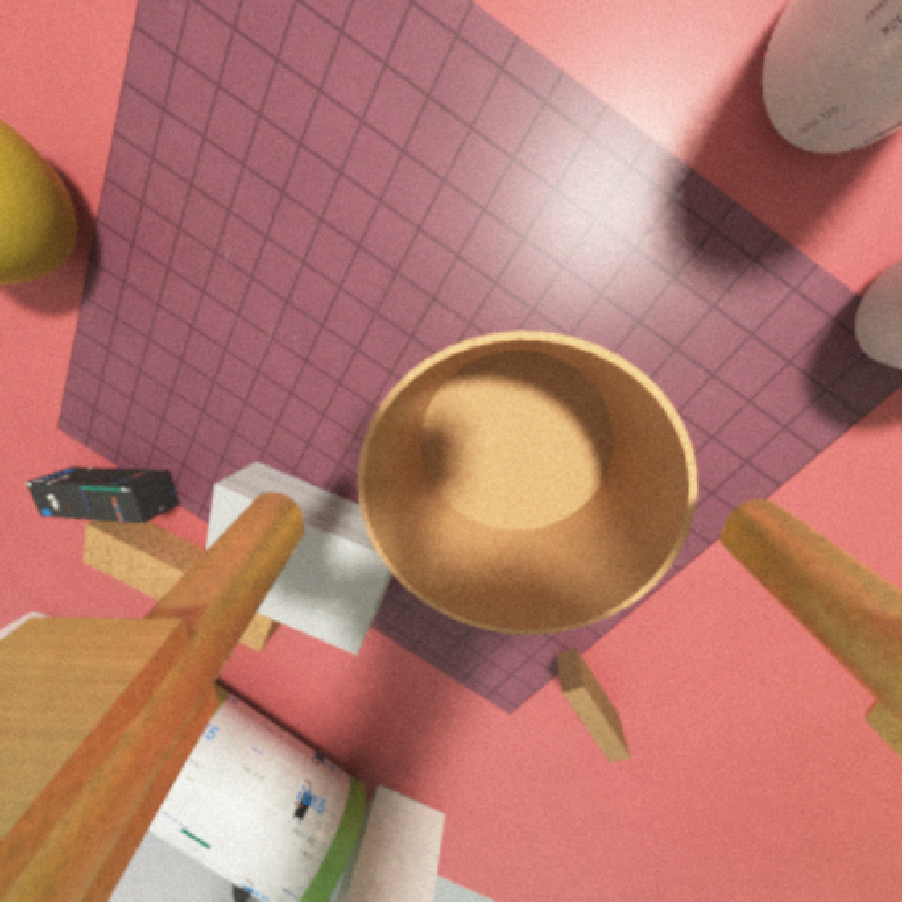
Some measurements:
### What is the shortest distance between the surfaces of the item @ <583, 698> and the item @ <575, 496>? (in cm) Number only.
7.5

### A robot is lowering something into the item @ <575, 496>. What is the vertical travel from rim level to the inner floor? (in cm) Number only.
5.7

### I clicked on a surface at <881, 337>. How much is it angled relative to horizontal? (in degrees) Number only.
81

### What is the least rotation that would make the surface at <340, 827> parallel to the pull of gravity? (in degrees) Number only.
7

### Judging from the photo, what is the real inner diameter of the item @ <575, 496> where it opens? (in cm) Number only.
10.0

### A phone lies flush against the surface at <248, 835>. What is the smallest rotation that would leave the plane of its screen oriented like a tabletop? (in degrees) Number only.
43

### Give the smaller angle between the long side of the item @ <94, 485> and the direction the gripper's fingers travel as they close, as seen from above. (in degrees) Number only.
2

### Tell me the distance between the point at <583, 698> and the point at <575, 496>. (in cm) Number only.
10.5

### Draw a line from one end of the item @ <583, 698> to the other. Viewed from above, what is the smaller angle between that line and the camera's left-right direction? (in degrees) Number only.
57

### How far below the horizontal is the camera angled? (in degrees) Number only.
69

